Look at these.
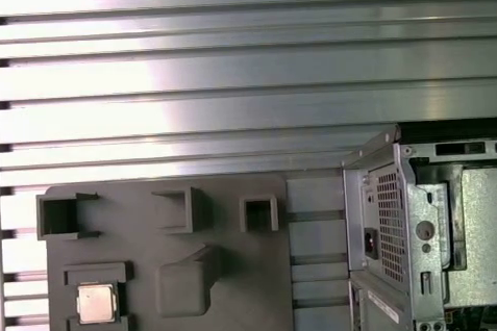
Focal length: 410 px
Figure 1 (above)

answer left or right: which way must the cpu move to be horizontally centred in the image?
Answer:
right
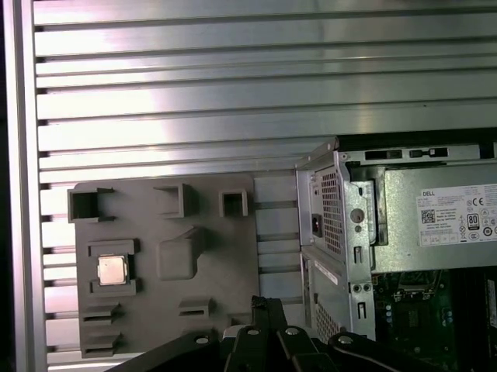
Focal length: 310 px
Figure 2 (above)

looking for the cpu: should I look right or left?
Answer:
left
